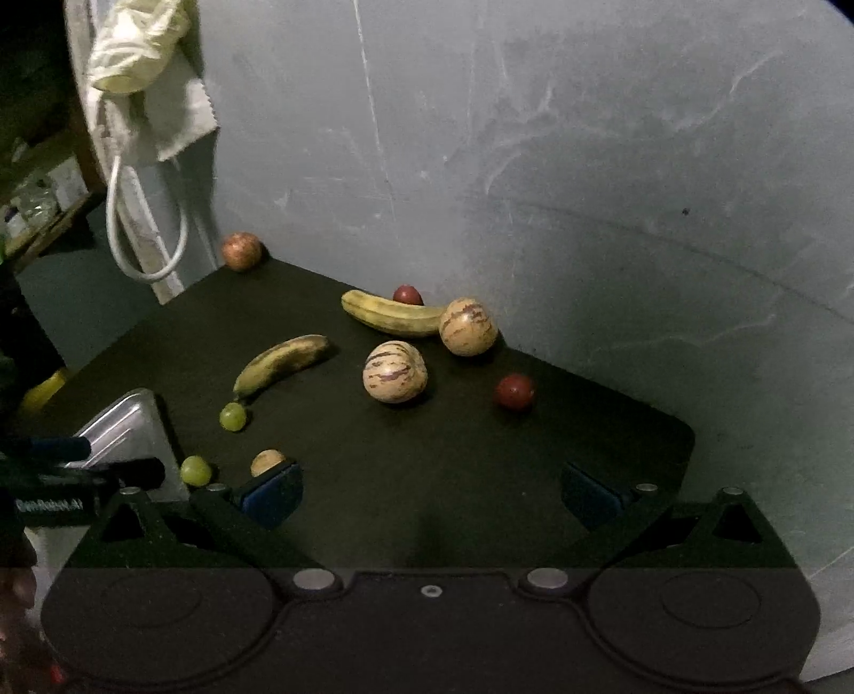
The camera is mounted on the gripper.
- How wide is the red fruit at pixel 514,391 where the fingers would close on it?
- About 3.1 centimeters.
- The red fruit at pixel 514,391 — depth?
- It's 30.3 centimeters away.
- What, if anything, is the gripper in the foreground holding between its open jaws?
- The gripper is not holding anything between its jaws.
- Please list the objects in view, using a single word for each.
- Bananas, melons, grapes, fruits, table, tray, wall, cable, cloth, gripper
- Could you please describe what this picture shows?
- The picture shows a gripper facing a dark tabletop with assorted fruit scattered across it, set against a scuffed grey wall.
